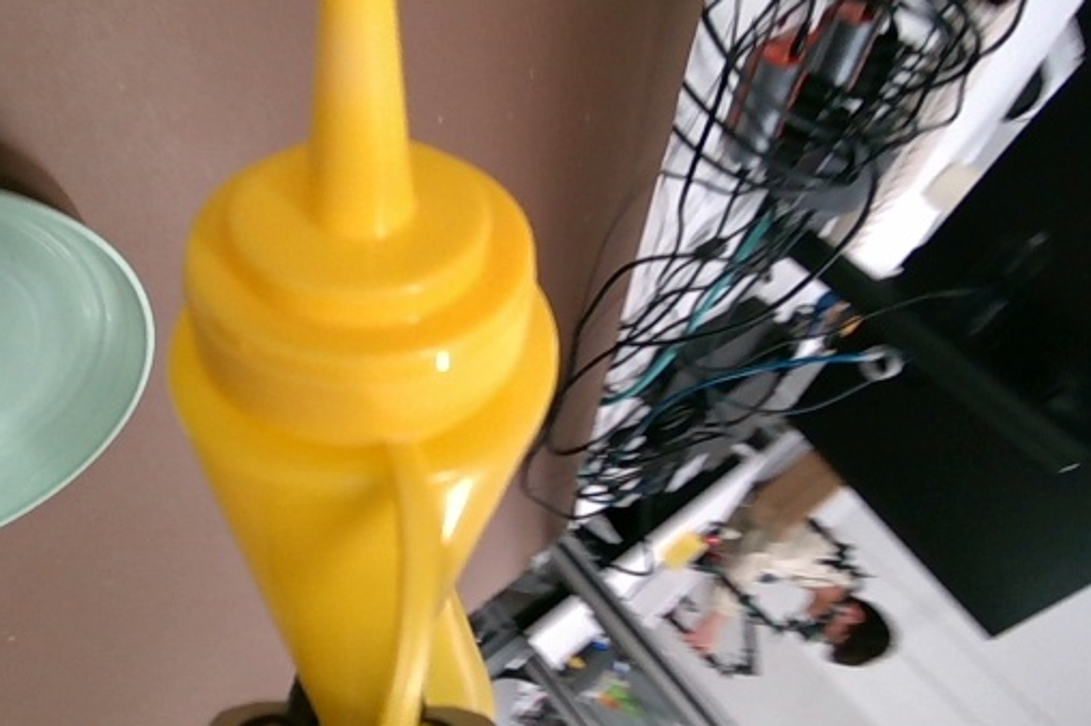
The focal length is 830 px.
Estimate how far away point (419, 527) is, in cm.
10.5
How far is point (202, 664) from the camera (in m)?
0.723
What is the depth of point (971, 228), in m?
0.738
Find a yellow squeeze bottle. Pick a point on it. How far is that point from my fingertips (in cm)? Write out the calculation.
Where the fingertips would meet: at (371, 673), depth ≈ 16.4 cm
Yellow squeeze bottle: at (361, 372), depth ≈ 10.3 cm
Ahead = object depth - fingertip depth = 10.3 - 16.4 = -6.1 cm
Right of the fingertips ≈ 0.3 cm
Down from the fingertips ≈ -5.9 cm
Total distance = sqrt(ahead^2 + right^2 + down^2) = sqrt((-6.1)^2 + 0.3^2 + (-5.9)^2) = 8.5 cm
